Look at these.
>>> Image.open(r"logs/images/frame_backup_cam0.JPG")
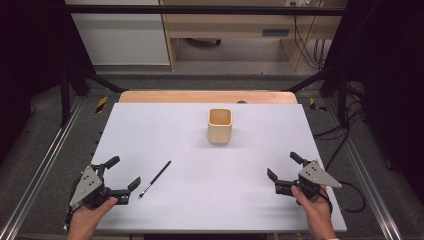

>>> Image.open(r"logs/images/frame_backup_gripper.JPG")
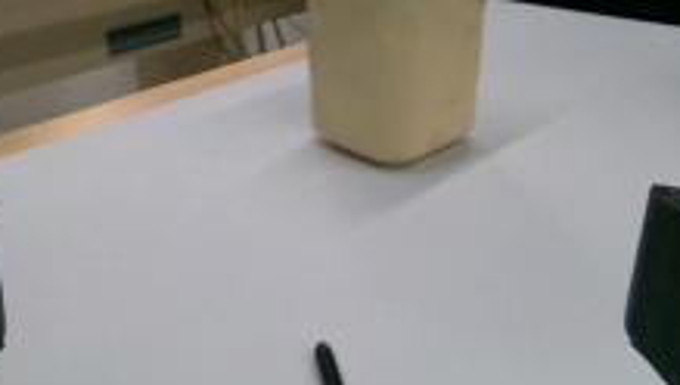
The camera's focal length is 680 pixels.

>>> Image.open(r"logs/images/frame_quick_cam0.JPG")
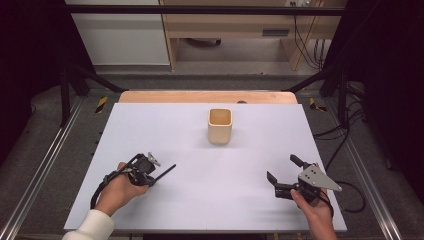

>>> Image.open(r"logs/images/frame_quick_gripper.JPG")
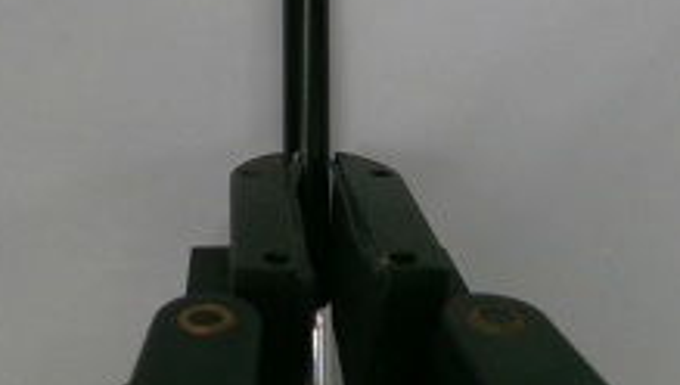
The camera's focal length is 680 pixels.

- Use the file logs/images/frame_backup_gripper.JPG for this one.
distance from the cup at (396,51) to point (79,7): 1298 millimeters
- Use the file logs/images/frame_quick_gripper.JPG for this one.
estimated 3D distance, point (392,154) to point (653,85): 44 millimeters
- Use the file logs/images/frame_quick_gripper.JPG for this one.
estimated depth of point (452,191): 117 millimeters
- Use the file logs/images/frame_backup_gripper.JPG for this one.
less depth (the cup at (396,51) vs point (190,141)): The cup at (396,51)
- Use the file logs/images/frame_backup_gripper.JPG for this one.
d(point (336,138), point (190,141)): 103 millimeters
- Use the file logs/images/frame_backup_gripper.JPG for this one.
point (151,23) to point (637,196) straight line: 1420 millimeters
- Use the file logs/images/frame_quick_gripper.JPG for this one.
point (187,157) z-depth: 112 millimeters
